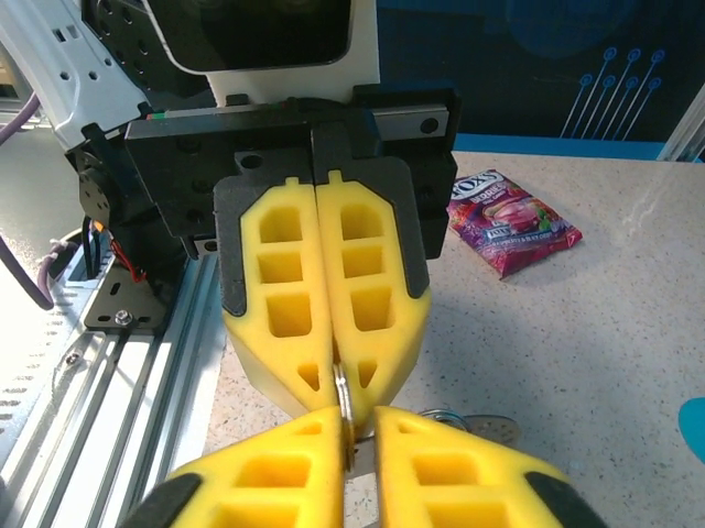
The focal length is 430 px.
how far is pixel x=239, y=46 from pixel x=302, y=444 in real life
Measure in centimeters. 9.1 cm
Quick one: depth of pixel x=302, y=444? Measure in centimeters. 7.3 cm
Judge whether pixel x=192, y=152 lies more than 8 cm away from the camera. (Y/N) Y
